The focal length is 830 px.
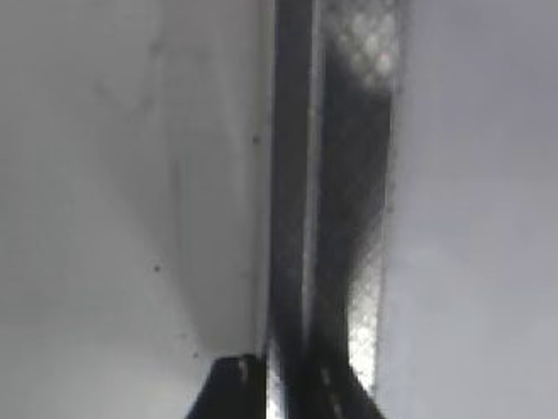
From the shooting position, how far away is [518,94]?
10.4cm

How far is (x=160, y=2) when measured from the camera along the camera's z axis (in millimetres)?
97

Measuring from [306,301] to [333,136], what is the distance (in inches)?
0.93

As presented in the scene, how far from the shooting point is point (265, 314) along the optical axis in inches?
4.52

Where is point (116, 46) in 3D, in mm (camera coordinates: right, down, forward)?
(-19, -19, 98)

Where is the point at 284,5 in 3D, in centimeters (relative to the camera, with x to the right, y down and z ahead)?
(0.1, -2.4, 9.8)

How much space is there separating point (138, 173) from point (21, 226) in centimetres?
1.7

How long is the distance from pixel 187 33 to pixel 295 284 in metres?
0.037

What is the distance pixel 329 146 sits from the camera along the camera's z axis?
0.345 feet

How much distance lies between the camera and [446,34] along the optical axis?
0.329ft

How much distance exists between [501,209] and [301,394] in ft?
0.120

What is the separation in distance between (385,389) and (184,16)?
0.060 metres

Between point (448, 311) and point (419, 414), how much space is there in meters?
0.018

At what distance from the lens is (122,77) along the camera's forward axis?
3.93 inches

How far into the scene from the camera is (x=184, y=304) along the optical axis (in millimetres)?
113

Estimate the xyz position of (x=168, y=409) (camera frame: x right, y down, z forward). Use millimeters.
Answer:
(-16, 29, 121)

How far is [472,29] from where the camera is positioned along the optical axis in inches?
3.95

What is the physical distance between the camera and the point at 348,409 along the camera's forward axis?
99 mm
